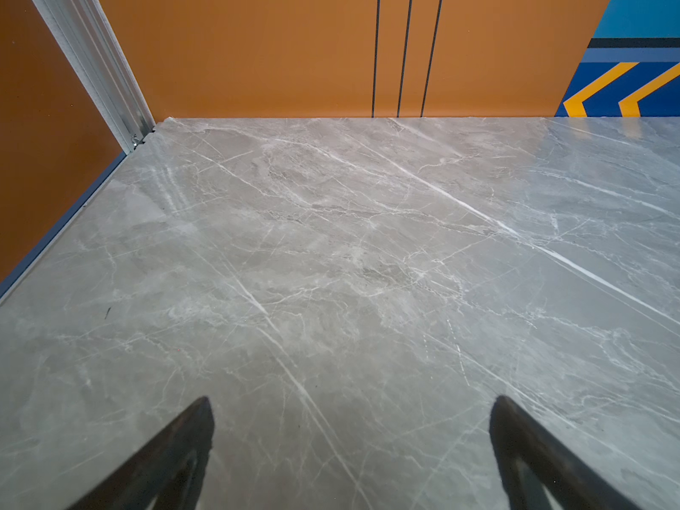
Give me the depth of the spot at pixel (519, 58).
36.1 centimeters.
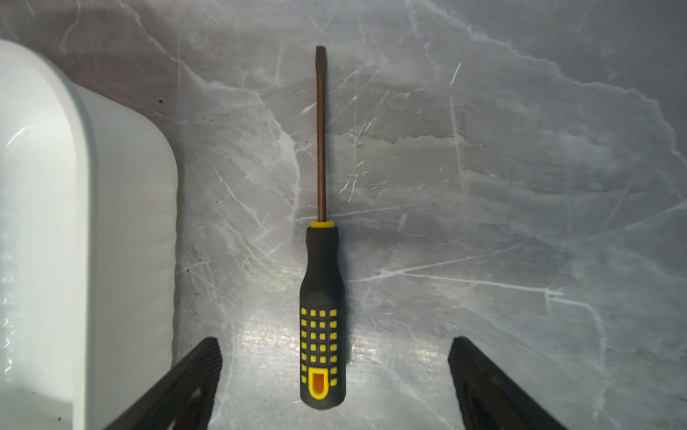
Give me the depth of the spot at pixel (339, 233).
14.9 centimeters.
